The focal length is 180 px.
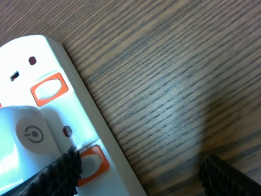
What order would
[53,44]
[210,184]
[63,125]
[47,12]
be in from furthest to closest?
[47,12]
[53,44]
[63,125]
[210,184]

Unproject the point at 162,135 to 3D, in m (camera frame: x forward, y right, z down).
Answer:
(0.115, 0.022, 0.025)

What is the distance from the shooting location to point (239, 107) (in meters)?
0.100

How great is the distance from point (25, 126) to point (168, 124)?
80mm

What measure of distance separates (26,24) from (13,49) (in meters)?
0.046

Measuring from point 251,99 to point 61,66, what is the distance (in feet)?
0.403

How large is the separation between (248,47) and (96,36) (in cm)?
10.5

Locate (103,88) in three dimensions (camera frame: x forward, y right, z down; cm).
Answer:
(13.3, -2.0, -0.7)

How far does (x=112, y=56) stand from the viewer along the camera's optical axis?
0.132 metres

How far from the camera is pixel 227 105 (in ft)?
0.336

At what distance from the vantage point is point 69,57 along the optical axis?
0.478 ft

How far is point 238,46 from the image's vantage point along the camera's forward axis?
0.102 metres

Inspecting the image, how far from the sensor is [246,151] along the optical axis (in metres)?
0.097

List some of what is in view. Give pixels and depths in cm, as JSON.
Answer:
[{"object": "red switch", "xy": [93, 160], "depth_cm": 10.6}]

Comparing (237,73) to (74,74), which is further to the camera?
(74,74)

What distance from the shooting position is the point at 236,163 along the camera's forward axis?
98 millimetres

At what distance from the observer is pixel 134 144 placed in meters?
0.121

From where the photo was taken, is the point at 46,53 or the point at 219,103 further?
the point at 46,53
